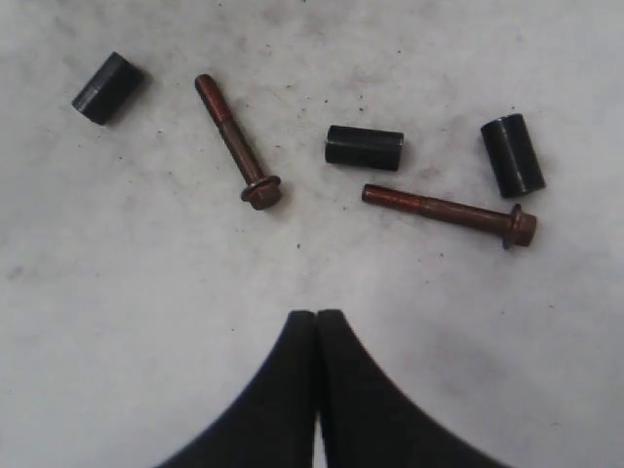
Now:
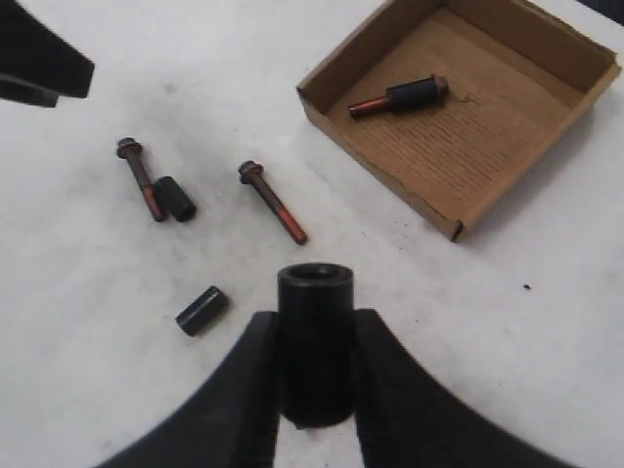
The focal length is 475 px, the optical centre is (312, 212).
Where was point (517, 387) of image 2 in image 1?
[542, 115]
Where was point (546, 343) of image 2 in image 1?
[579, 51]
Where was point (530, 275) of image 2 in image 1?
out of view
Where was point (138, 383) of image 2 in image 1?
[47, 196]
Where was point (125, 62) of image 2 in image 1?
out of view
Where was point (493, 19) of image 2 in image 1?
out of view
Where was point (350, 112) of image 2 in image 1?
out of view
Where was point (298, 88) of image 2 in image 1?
out of view
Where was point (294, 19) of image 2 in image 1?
out of view
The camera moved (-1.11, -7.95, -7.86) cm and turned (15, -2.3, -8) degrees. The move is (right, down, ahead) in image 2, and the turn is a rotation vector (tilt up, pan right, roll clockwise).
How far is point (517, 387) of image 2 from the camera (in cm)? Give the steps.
Match in image 1: (542, 115)
Lens distortion: small
Without the rotation = (542, 115) rotated by (-15, 2.3, 8) degrees = (566, 274)
Disparity in y = 274 − 387 = -113 px
Pixels from centre = 274 − 212 = 62 px
Depth = (focal length × move down − pixels from centre × move ahead) ÷ disparity = (475 × (-7.95) − 62 × (-7.86)) ÷ (-113) = (-3776.25 − (-487.32)) ÷ (-113) = -3288.93 ÷ (-113) = 29.1 cm
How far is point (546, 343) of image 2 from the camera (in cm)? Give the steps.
Match in image 1: (579, 51)
Lens distortion: small
Without the rotation = (579, 51) rotated by (-15, 2.3, 8) degrees = (604, 217)
Disparity in y = 217 − 343 = -126 px
Pixels from centre = 217 − 212 = 5 px
Depth = (focal length × move down − pixels from centre × move ahead) ÷ disparity = (475 × (-7.95) − 5 × (-7.86)) ÷ (-126) = (-3776.25 − (-39.3)) ÷ (-126) = -3736.95 ÷ (-126) = 29.7 cm
